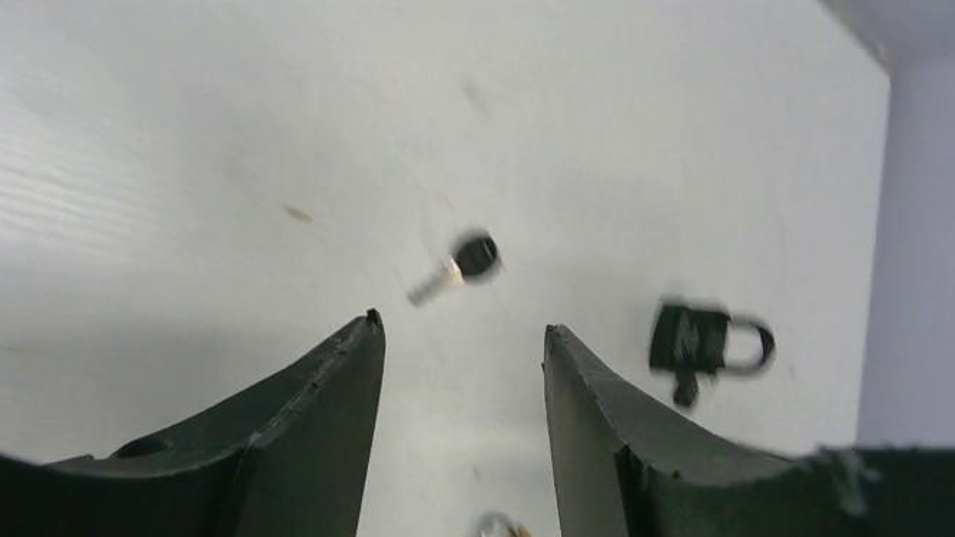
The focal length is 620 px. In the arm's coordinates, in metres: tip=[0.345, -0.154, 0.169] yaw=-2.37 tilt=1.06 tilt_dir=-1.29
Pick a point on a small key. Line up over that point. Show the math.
Small key: pixel (470, 265)
Going straight down, the gripper lands at: (231, 296)
Error right in the image ≈ 0.131 m
Error up in the image ≈ 0.015 m
Image right, in the arm's axes = (cos(yaw), sin(yaw)) = (cos(-2.37), sin(-2.37)) = (-0.717, -0.697)
Image up, in the arm's axes = (-sin(yaw), cos(yaw)) = (0.697, -0.717)
Move = error right × image right + error up × image up = 0.131 × (-0.717, -0.697) + 0.015 × (0.697, -0.717) = (-0.083, -0.102) m
Target = tip + move = (0.345, -0.154) + (-0.083, -0.102) = (0.262, -0.256) m
Length of the move = √((-0.083)² + (-0.102)²) = 0.132 m
Lined up before the move (within 0.02 m)? 0.132 ≥ 0.02, so no
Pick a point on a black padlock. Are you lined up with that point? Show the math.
Black padlock: pixel (693, 325)
Going straight down, the gripper lands at: (231, 296)
Error right in the image ≈ 0.314 m
Error up in the image ≈ -0.030 m
Image right, in the arm's axes = (cos(yaw), sin(yaw)) = (cos(-2.37), sin(-2.37)) = (-0.717, -0.697)
Image up, in the arm's axes = (-sin(yaw), cos(yaw)) = (0.697, -0.717)
Move = error right × image right + error up × image up = 0.314 × (-0.717, -0.697) + (-0.030) × (0.697, -0.717) = (-0.246, -0.197) m
Target = tip + move = (0.345, -0.154) + (-0.246, -0.197) = (0.099, -0.351) m
Length of the move = √((-0.246)² + (-0.197)²) = 0.315 m
Lined up (within 0.02 m)? 0.315 ≥ 0.02, so no
